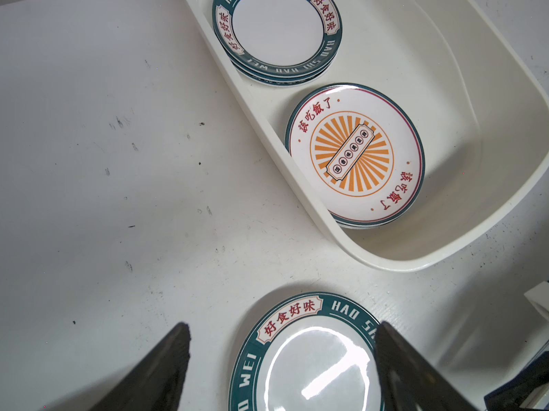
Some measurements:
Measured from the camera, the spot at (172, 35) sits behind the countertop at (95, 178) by 0.06 m.
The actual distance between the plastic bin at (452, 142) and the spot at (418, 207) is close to 0.12 m.
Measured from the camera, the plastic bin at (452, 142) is 0.34 m away.
